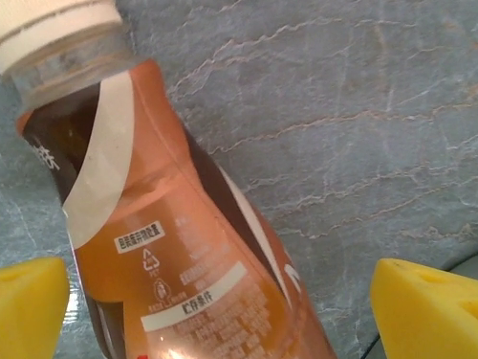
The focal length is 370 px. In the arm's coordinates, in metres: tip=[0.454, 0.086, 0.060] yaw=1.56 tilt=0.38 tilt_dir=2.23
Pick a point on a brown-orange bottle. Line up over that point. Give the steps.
Brown-orange bottle: at (186, 243)
Where the gripper would land: (220, 275)
Gap right in the image ≈ -0.009 m
Gap up in the image ≈ 0.013 m
Image right, in the arm's axes = (cos(yaw), sin(yaw)) = (cos(1.56), sin(1.56)) = (0.011, 1.000)
Image up, in the arm's axes = (-sin(yaw), cos(yaw)) = (-1.000, 0.011)
Move = gap right × image right + gap up × image up = -0.009 × (0.011, 1.000) + 0.013 × (-1.000, 0.011) = (-0.013, -0.009) m
New position = tip + move = (0.454, 0.086) + (-0.013, -0.009) = (0.441, 0.077) m
Distance to move = √((-0.013)² + (-0.009)²) = 0.016 m
Lined up to begin with (within 0.02 m)? 0.016 < 0.02, so yes
